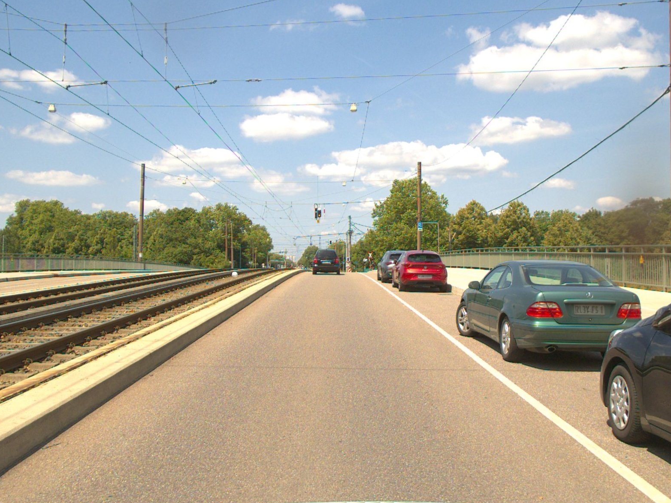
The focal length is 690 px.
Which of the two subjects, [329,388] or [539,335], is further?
[539,335]

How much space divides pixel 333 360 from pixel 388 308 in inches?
329

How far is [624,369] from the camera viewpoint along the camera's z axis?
225 inches

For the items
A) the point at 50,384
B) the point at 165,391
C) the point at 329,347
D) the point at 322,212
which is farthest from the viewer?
the point at 322,212

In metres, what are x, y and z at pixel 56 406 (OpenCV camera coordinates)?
(-2.28, 1.21, 5.71)

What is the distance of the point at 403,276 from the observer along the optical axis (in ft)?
81.7

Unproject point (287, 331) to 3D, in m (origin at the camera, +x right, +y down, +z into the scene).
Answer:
(-0.88, 1.39, 12.69)

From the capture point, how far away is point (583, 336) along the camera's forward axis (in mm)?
8772

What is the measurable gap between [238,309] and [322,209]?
60406 mm

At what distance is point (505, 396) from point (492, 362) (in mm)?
2209

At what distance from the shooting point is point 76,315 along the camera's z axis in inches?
544

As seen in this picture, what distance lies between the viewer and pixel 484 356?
9990 mm

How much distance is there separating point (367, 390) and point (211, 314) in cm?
647

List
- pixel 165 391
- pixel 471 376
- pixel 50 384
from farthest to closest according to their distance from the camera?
pixel 471 376, pixel 165 391, pixel 50 384

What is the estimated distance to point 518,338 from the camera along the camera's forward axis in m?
9.34

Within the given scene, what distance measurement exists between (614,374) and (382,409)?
219cm

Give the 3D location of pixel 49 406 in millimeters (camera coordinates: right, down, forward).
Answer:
(-2333, 1210, 5716)

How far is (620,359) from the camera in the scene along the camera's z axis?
19.4 ft

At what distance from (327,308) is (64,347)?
889 centimetres

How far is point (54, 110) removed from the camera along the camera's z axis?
106ft

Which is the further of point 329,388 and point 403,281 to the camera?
point 403,281

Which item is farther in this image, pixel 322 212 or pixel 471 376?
pixel 322 212

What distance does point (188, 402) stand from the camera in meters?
6.85
